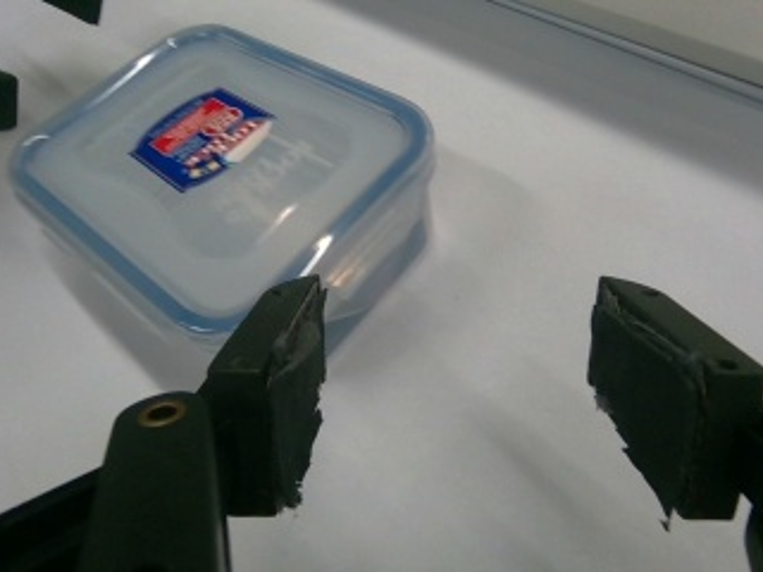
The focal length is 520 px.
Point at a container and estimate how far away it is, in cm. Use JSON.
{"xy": [227, 175], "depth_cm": 14.6}
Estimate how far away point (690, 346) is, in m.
0.074
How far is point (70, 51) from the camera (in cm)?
29.2
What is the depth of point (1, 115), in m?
0.168
